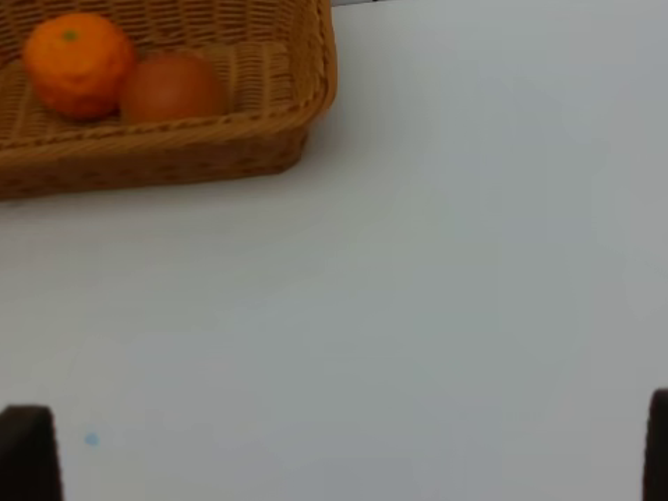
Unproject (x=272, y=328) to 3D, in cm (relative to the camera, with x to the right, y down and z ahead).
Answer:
(-3.4, 4.3, 46.5)

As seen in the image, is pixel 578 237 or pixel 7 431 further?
pixel 578 237

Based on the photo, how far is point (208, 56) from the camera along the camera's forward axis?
2.057ft

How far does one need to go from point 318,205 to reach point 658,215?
7.92 inches

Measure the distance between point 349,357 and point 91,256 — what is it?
0.178m

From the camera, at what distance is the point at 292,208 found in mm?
525

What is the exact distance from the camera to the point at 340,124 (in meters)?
0.575

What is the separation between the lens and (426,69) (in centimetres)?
60.8

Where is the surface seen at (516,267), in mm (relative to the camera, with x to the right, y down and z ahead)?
(103, 9, 479)

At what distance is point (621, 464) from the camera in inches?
15.64

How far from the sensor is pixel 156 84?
0.524 metres

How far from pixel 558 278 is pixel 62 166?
30.0cm

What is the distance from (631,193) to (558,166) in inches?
1.81

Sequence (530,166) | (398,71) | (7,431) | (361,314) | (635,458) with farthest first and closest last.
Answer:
(398,71), (530,166), (361,314), (635,458), (7,431)

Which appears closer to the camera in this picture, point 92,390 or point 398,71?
point 92,390

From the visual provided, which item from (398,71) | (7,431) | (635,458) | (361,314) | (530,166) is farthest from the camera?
(398,71)

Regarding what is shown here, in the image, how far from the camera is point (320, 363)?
447 millimetres

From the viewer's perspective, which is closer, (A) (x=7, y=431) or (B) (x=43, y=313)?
(A) (x=7, y=431)

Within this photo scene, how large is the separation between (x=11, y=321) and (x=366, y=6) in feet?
1.200

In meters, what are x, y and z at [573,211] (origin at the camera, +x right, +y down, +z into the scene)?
(0.143, -0.023, 0.503)

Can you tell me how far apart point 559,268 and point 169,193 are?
0.815 feet

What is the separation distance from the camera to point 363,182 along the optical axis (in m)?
0.536

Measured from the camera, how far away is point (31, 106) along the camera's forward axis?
1.965ft
